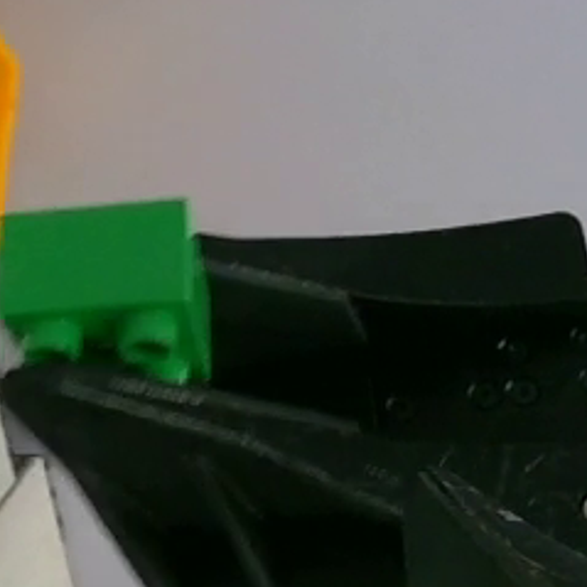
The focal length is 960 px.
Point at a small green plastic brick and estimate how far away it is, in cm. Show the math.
Position in the image: (94, 283)
Edges: (95, 208), (106, 355)
Apparent size = sqrt((106 - 95)^2 + (355 - 208)^2) = 147 px
Real size: about 2.4 cm
Distance = focal length * real size / apparent size = 960 * 2.4 / 147 = 15.7 cm
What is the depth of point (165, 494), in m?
0.18
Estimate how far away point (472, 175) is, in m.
0.68
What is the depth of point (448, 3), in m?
0.64
